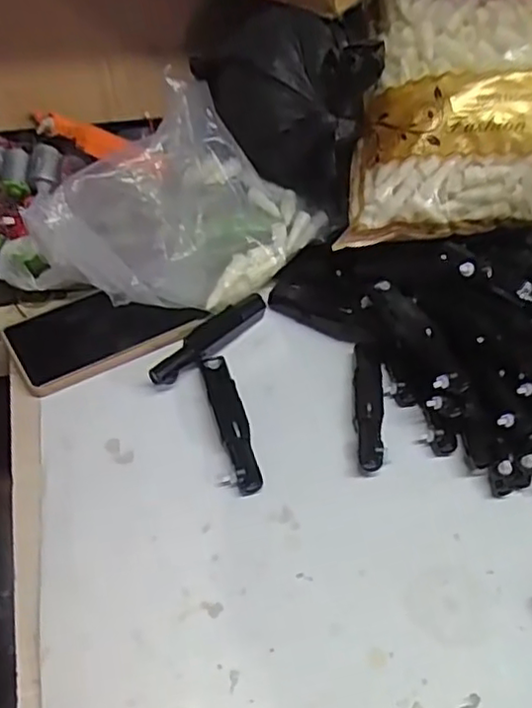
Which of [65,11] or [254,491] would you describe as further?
[65,11]

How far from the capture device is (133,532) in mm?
416

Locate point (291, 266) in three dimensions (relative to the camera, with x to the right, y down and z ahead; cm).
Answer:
(2.4, -7.2, 56.5)

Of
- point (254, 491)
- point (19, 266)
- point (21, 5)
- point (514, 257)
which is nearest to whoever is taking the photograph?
point (254, 491)

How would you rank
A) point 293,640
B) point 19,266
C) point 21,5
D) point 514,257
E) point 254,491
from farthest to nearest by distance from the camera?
point 21,5 → point 19,266 → point 514,257 → point 254,491 → point 293,640

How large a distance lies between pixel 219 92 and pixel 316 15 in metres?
0.092

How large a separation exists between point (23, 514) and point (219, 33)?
1.369 ft

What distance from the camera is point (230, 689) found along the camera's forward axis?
34.8 cm

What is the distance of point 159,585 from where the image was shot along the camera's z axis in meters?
0.389

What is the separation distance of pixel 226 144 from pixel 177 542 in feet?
1.028

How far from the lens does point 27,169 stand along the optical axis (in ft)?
1.803

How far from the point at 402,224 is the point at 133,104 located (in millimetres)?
262

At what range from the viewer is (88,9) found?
2.004 ft

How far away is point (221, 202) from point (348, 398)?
7.54 inches

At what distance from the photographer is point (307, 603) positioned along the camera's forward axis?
1.265ft

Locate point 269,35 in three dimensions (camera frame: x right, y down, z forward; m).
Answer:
(0.005, -0.233, 0.512)

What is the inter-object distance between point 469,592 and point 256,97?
1.303 ft

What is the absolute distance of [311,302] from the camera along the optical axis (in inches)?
21.61

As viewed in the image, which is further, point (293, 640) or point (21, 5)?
point (21, 5)

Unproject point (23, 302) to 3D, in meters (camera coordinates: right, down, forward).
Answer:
(-0.209, -0.038, 0.562)

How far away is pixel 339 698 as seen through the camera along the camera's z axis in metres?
0.345

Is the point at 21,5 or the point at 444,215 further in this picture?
the point at 21,5

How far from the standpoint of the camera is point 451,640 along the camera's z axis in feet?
1.210
